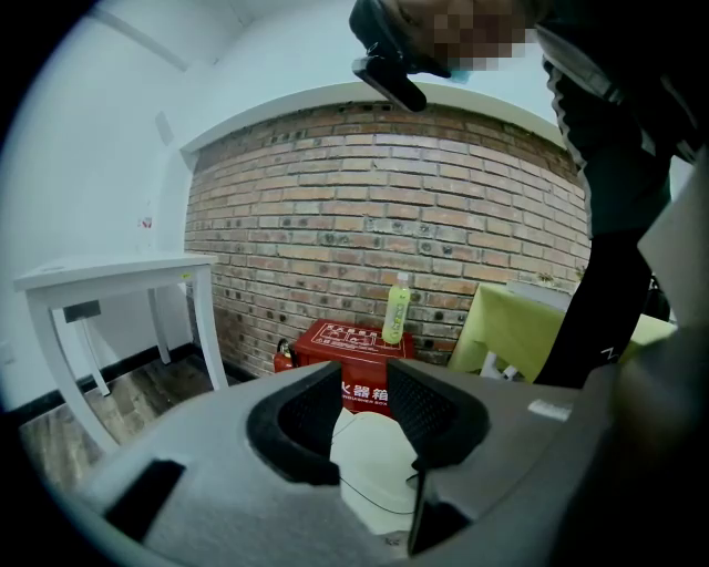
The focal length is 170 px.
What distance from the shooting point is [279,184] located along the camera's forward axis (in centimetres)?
61.2

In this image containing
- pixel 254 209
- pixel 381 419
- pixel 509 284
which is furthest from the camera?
pixel 254 209

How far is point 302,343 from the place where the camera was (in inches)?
18.05

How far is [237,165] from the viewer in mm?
642

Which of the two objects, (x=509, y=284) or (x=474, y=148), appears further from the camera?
(x=474, y=148)

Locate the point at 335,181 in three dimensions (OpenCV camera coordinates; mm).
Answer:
(-86, -373, 570)

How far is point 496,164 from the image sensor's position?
0.45 m

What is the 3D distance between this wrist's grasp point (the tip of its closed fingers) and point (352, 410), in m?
0.50

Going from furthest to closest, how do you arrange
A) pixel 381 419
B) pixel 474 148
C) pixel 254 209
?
pixel 254 209 → pixel 474 148 → pixel 381 419

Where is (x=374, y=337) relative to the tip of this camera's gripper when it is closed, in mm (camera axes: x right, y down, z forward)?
(47, 133, 415)

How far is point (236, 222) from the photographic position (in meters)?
0.67

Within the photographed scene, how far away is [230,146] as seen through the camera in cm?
63.9

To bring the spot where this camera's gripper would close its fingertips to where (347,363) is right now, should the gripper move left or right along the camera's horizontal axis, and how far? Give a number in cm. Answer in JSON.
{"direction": "left", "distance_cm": 3.7}

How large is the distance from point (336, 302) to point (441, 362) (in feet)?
1.56

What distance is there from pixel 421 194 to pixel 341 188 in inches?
11.30

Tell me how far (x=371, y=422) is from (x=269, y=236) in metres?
0.74

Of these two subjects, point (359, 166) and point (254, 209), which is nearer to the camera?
point (359, 166)

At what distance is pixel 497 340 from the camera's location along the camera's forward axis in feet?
1.31

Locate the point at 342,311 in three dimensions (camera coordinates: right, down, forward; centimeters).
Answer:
(-5.8, 12.0, 62.4)

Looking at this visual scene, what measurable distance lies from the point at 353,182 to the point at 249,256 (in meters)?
0.55

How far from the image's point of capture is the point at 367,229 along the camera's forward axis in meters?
0.57

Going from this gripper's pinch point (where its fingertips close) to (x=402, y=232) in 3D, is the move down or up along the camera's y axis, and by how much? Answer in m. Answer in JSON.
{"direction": "up", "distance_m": 0.220}

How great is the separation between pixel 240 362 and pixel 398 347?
894 millimetres

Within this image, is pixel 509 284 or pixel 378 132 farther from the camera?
pixel 378 132

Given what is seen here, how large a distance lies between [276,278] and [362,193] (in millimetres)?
484

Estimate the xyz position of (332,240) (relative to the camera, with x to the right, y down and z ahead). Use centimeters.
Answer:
(-9.2, -14.5, 59.9)

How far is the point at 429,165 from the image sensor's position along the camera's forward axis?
0.50 meters
